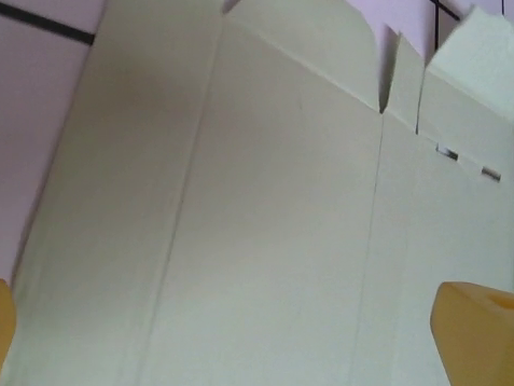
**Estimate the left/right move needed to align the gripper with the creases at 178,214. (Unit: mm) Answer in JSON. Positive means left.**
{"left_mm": 15}

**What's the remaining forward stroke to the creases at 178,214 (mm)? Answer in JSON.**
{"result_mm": 50}

